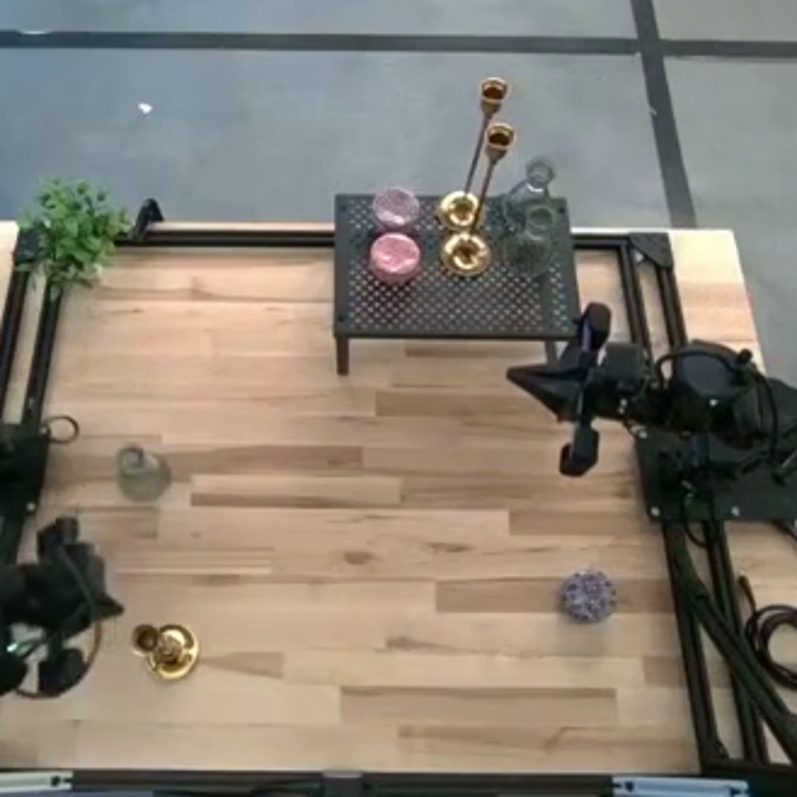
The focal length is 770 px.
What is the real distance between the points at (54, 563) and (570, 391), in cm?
56.2
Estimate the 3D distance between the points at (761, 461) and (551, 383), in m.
0.298
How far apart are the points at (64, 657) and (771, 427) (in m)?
0.753
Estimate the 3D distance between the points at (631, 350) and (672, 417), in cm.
10.0
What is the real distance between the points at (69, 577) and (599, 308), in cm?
62.5
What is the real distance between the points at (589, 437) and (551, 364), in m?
0.094
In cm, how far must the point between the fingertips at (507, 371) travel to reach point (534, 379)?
3.0
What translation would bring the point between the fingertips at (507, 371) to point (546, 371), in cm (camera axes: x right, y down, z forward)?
3.9, 0.0, -1.3
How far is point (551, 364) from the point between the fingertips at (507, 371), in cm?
4.7
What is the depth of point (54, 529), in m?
0.846
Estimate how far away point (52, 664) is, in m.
0.767
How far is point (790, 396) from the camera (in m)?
0.805
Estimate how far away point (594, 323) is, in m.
0.841
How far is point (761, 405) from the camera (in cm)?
80.4
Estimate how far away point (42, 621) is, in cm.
78.2
